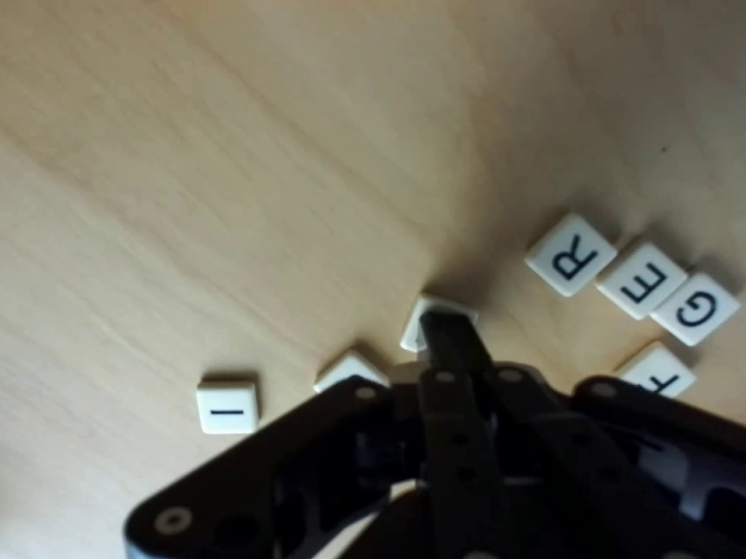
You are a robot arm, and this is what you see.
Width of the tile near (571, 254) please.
1.9 cm

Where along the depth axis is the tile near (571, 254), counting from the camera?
16.1 cm

